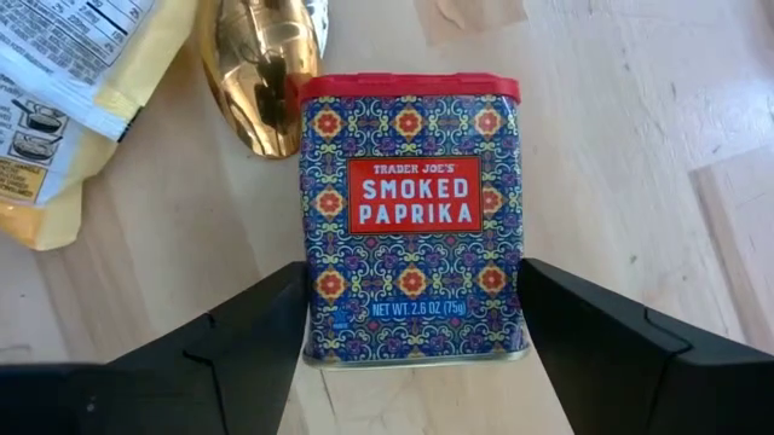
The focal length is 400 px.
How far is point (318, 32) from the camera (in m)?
0.139
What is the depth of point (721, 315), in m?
0.151
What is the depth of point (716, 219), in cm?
15.1
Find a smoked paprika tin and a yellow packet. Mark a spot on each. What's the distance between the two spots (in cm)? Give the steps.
Smoked paprika tin: pixel (411, 230), depth ≈ 9.9 cm
Yellow packet: pixel (48, 109), depth ≈ 11.1 cm
Offset across the image ≈ 10.7 cm
Depth offset = 11.1 − 9.9 = 1.2 cm
Distance = √(offset across the image² + depth offset²) = √(10.7² + 1.2²) = 10.8 cm
